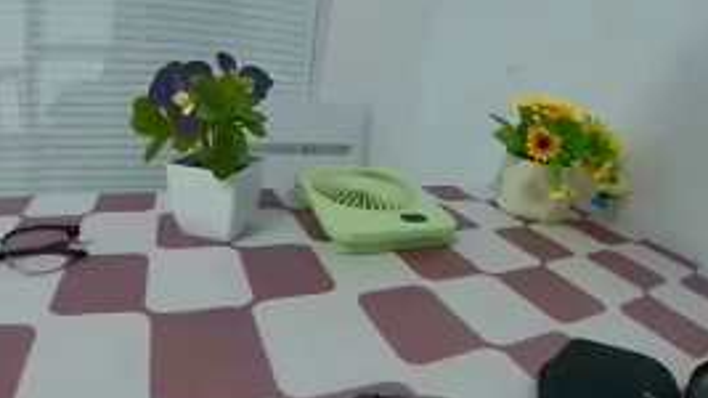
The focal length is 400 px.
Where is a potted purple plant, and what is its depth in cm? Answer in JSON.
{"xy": [205, 112], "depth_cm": 27.8}
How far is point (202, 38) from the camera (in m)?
0.73
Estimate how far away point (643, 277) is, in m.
0.38
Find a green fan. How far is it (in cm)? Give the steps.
Position in the image: (364, 208)
Endpoints: (314, 209), (444, 209)
Apparent size = 444 - 314 = 130 px
Actual size ≈ 12.9 cm
Depth = focal length · actual size / apparent size = 400 · 12.9 / 130 = 39.7 cm
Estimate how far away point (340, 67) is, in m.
0.87
